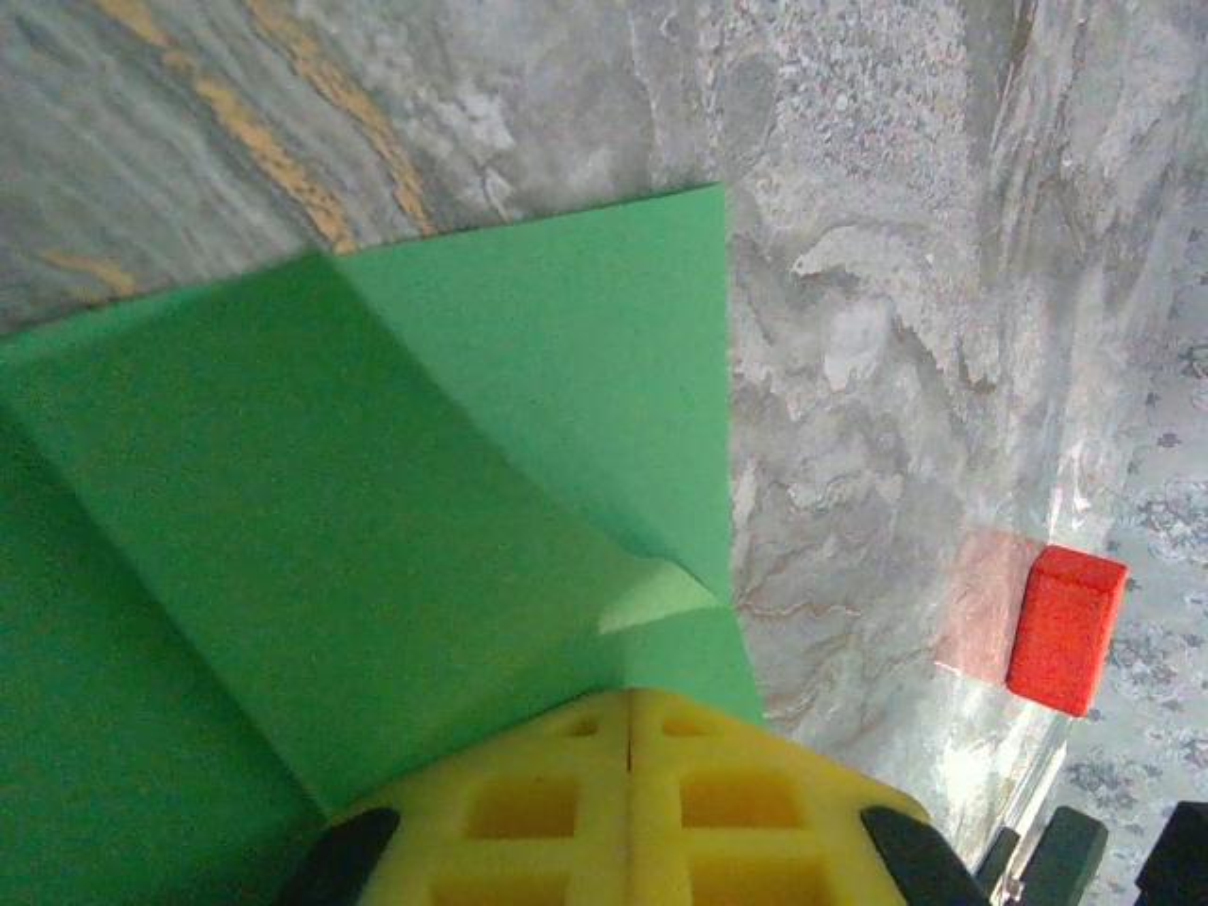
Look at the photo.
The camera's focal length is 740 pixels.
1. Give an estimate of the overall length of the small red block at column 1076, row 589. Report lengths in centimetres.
6.6 centimetres
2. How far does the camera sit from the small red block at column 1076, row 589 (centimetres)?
29.0 centimetres
